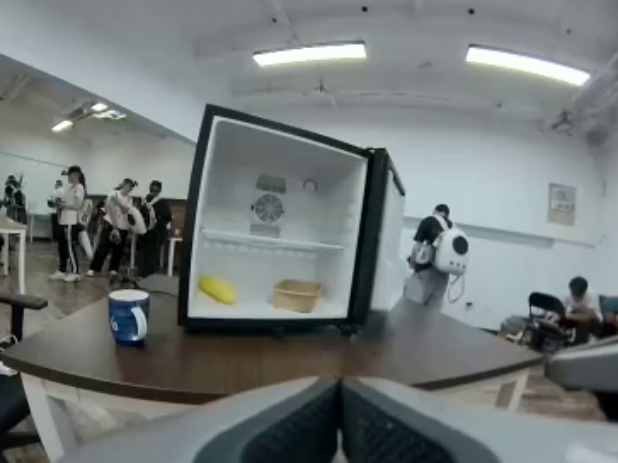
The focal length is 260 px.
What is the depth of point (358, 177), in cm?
66.3
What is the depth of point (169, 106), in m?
2.742
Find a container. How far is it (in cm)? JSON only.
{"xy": [295, 297], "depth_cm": 61.2}
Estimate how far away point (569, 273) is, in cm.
301.7
